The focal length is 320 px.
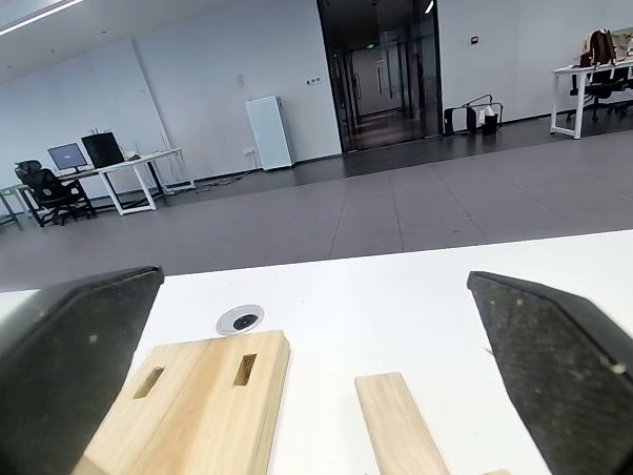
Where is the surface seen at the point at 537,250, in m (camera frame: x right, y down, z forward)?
(0.268, 0.016, 0.386)

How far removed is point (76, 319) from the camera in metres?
0.06

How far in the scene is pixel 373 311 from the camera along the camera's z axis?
0.34 m

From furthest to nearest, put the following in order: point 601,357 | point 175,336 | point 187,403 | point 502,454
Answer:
point 175,336 → point 187,403 → point 502,454 → point 601,357

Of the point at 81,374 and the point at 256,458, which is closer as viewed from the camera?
the point at 81,374

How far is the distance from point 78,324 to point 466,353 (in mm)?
274

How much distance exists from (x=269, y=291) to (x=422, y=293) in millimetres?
195

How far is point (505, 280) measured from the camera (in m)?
0.08

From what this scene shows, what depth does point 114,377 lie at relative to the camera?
7.1 centimetres

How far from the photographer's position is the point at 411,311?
0.33 meters

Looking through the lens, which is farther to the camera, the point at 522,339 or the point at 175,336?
the point at 175,336

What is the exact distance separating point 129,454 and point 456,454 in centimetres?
21.4

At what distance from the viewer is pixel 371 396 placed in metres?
0.22

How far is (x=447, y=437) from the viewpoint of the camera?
0.655 feet

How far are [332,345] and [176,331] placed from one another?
0.20 m

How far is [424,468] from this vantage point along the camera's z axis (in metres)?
0.17

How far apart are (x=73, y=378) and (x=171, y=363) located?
0.846ft

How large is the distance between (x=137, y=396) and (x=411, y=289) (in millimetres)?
287

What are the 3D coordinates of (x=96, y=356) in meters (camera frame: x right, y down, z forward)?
(-0.046, 0.025, 0.066)

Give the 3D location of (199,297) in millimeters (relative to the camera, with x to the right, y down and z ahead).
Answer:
(-165, 86, 448)

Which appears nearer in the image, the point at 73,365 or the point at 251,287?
the point at 73,365

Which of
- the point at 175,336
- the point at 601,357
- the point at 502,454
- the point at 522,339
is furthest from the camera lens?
the point at 175,336

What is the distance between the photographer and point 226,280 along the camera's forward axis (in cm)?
48.6
